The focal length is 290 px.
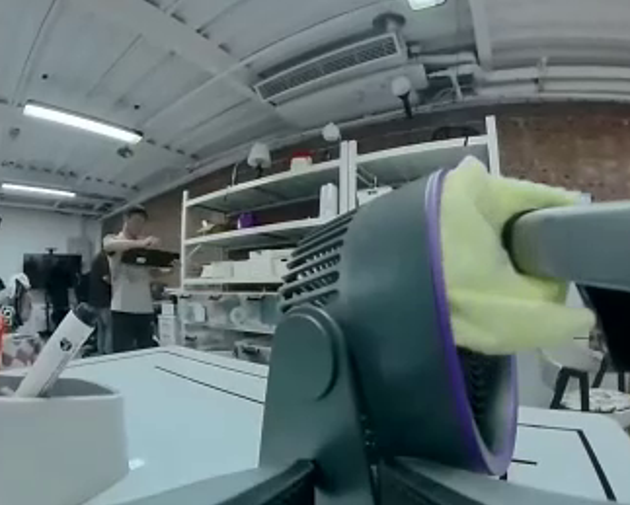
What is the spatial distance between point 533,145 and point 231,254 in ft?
10.71

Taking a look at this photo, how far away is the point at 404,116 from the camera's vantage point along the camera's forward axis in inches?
103.85

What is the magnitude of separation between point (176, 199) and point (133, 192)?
148.6cm

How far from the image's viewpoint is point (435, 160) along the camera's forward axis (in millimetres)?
2025

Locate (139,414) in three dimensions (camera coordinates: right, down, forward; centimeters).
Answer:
(-19.5, 16.4, 26.5)

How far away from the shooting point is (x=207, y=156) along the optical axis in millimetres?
4310

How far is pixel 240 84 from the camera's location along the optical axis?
101.16 inches

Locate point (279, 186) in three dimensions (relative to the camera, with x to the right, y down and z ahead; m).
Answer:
(-0.318, -0.602, 2.723)

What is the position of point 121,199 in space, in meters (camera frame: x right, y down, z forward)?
(-3.742, -1.143, 5.417)

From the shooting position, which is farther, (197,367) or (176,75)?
(176,75)

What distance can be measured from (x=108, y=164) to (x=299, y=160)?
363.8 cm

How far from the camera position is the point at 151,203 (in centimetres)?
492.9

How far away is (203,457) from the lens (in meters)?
0.19

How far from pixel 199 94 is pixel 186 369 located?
3.28 metres

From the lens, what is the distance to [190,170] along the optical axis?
4.39 m

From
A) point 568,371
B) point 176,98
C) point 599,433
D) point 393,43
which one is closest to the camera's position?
point 599,433

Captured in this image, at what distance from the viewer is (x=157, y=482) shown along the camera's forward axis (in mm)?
154

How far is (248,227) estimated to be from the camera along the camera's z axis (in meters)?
2.81

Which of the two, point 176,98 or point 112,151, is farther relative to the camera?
point 112,151

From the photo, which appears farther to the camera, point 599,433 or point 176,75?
point 176,75

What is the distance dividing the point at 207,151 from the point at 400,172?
121.14 inches

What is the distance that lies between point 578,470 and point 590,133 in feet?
9.48

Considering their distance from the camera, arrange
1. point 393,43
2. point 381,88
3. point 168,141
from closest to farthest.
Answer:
point 393,43 → point 381,88 → point 168,141
